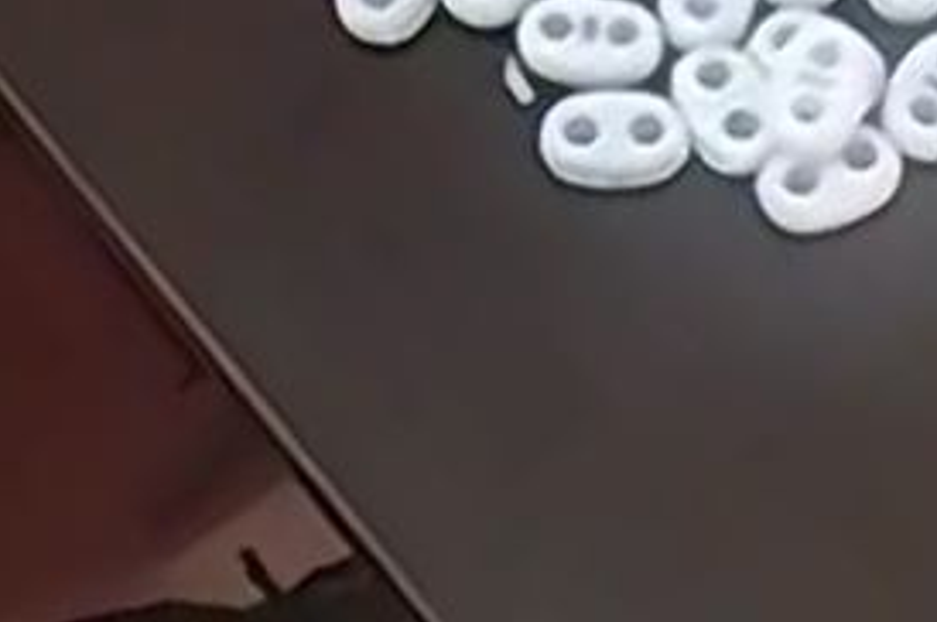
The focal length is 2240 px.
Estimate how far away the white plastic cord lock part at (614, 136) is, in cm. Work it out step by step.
Edge pixels: (537, 143), (690, 143)
Physical span ~ 2.4 cm
Apparent span = 690 - 537 = 153 px
Depth = focal length * physical span / apparent span = 2240 * 2.4 / 153 = 35.1 cm
